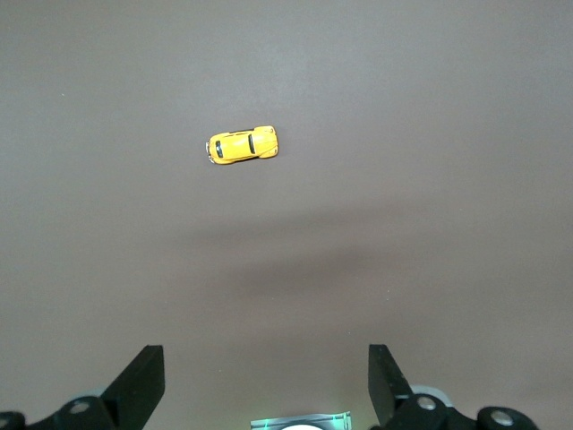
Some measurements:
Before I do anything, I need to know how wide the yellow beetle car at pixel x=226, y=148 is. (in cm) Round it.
4

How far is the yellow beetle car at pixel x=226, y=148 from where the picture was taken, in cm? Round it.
52

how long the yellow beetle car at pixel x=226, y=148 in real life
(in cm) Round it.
11

